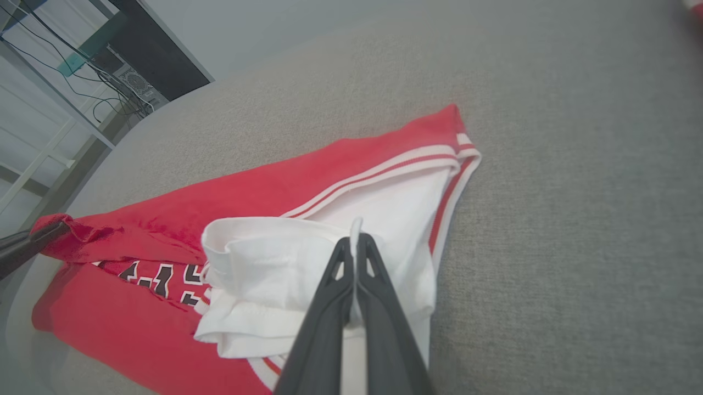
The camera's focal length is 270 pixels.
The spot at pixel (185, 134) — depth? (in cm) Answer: About 37.0 cm from the camera.
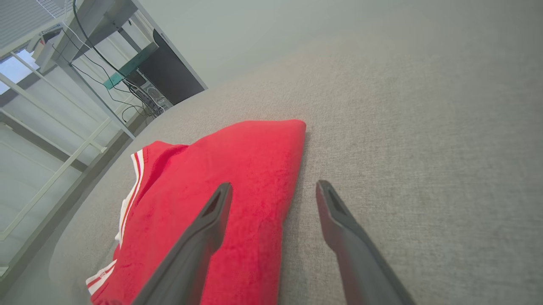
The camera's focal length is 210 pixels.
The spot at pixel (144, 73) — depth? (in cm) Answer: About 109.9 cm from the camera.
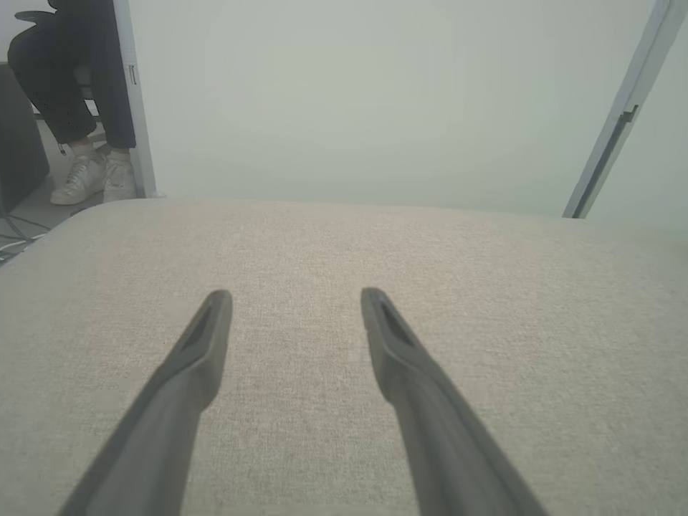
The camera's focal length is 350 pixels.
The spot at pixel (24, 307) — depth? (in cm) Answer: About 25.4 cm from the camera.
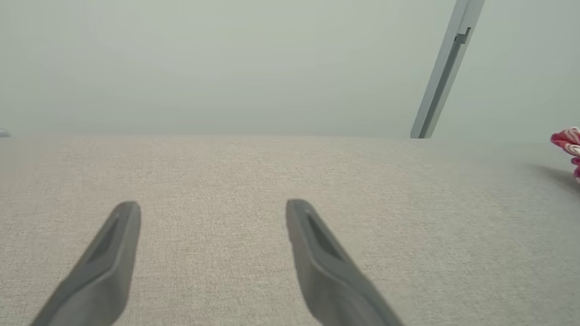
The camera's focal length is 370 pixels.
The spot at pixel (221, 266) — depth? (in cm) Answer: About 27.5 cm from the camera.
